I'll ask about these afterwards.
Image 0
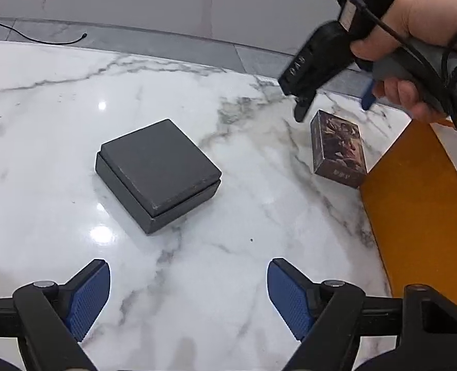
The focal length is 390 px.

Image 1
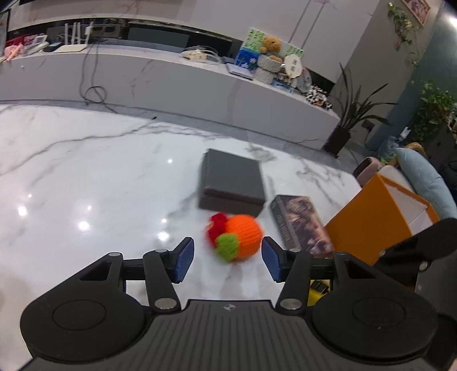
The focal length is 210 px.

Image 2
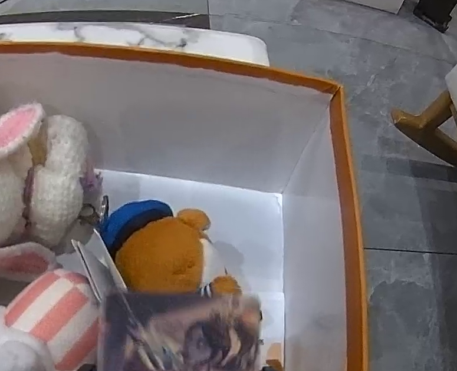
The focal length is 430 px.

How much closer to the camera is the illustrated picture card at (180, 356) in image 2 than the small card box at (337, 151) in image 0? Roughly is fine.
285 millimetres
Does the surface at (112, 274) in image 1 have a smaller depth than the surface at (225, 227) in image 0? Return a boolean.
true
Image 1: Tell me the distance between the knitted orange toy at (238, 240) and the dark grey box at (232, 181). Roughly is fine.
around 76 millimetres
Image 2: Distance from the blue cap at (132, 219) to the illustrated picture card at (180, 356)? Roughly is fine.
around 128 millimetres
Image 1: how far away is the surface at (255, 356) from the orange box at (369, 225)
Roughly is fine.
around 216 millimetres
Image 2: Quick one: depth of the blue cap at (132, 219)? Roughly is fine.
around 237 millimetres
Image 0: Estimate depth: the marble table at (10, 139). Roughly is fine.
around 299 millimetres
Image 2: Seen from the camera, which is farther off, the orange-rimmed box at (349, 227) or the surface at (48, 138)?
the surface at (48, 138)
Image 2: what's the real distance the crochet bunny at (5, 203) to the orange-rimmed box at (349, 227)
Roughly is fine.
around 163 millimetres
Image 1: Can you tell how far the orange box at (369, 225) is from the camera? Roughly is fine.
around 198 millimetres
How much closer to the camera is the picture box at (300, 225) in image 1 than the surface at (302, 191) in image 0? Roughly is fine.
141 millimetres
